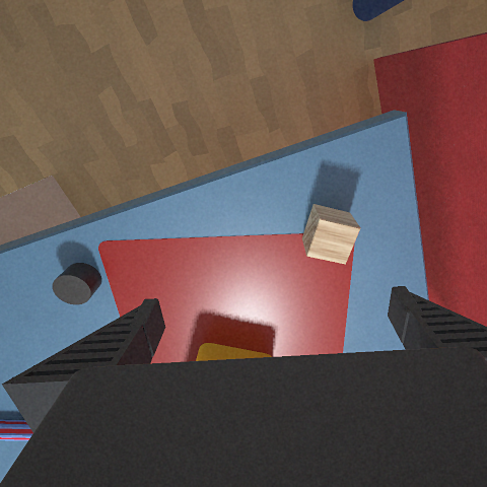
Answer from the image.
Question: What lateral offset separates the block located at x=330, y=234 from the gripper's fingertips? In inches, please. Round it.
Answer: I'd say 2 inches to the right.

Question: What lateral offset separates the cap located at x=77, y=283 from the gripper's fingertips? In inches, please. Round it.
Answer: I'd say 7 inches to the left.

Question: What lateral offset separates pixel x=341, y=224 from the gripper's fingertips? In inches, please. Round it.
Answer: I'd say 2 inches to the right.

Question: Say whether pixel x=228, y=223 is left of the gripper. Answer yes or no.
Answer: Yes.

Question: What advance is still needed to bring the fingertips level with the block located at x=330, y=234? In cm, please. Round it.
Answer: About 10 centimeters, forward only.

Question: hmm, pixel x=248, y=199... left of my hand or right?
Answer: Going by the photo, left.

